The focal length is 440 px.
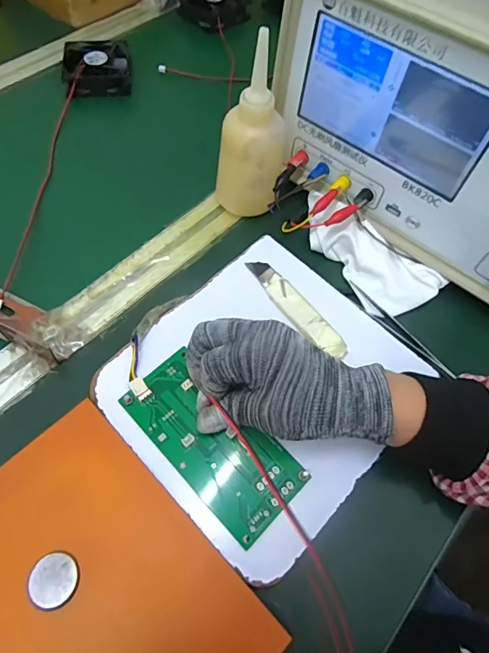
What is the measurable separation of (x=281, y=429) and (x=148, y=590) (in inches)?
4.96

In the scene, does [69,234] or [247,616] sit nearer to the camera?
[247,616]

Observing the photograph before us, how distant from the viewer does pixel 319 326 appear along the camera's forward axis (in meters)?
0.360

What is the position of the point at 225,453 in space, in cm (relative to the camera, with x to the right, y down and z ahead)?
(-1.4, 8.9, 31.5)

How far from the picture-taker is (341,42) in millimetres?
328

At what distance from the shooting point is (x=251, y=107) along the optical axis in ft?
1.174

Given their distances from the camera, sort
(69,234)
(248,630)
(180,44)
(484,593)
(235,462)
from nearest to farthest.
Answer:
(248,630) < (235,462) < (69,234) < (180,44) < (484,593)

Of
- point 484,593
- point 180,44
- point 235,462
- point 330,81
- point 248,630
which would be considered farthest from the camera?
point 484,593

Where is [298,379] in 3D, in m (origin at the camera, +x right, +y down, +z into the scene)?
(0.033, 0.033, 0.274)

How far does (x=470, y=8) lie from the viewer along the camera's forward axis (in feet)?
0.918

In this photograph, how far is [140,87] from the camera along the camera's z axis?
0.533 meters

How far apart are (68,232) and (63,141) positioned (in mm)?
109

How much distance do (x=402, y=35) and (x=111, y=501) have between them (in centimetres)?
37.3

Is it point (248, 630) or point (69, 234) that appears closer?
point (248, 630)

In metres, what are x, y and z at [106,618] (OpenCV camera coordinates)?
(-0.081, 0.170, 0.264)

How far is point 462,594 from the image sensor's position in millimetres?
854

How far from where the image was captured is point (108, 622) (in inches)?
10.36

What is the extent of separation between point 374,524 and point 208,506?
13.9cm

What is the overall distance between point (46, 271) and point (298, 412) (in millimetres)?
357

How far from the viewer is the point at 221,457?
1.026 ft

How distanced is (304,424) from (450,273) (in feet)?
0.719

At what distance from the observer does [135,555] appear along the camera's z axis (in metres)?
0.283

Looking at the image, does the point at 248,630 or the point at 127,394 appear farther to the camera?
the point at 127,394
